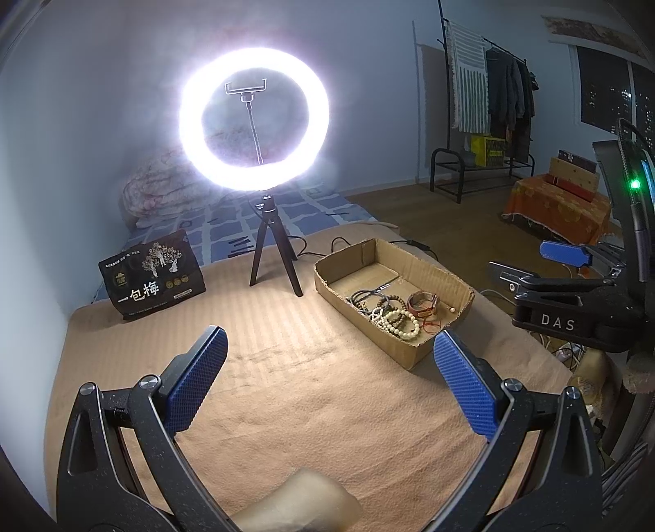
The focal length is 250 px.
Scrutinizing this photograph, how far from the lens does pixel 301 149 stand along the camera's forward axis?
0.41 metres

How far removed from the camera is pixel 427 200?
1782 millimetres

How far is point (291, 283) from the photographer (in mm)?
507

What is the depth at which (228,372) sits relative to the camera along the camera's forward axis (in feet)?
1.13

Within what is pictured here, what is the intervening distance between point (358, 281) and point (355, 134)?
1564 millimetres

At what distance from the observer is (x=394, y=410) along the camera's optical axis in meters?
0.28

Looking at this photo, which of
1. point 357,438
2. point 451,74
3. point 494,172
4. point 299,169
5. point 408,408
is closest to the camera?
point 357,438

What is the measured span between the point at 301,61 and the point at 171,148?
93.8 cm

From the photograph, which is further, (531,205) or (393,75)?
(393,75)

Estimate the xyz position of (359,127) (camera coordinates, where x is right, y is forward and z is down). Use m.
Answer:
(0.232, 1.706, -0.978)

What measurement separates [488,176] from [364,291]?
2561mm

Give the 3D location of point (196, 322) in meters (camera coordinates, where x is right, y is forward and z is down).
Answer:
(-0.263, 0.444, 0.128)

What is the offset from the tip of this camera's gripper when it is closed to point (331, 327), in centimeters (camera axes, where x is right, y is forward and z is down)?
(0.6, 28.7, 8.3)

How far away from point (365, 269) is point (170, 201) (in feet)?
3.18

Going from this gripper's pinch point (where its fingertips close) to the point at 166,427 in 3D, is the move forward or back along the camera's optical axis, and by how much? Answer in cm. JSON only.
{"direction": "back", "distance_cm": 7.5}

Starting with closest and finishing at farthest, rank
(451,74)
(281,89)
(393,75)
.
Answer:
1. (281,89)
2. (451,74)
3. (393,75)

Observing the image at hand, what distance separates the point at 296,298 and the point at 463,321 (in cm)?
32.0

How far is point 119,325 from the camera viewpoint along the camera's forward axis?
425 mm

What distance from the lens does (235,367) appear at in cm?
35.6

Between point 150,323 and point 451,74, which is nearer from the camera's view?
point 150,323

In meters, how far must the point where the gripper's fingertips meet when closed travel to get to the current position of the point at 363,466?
0.23

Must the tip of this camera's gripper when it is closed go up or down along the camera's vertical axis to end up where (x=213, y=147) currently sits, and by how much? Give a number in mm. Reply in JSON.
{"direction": "up", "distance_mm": 224}

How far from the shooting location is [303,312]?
0.46 meters

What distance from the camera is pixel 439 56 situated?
5.108 feet

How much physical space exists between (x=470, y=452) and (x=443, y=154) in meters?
2.25

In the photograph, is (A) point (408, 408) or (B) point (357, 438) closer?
(B) point (357, 438)

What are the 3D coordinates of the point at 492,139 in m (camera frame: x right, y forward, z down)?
(1.406, 1.645, -1.018)
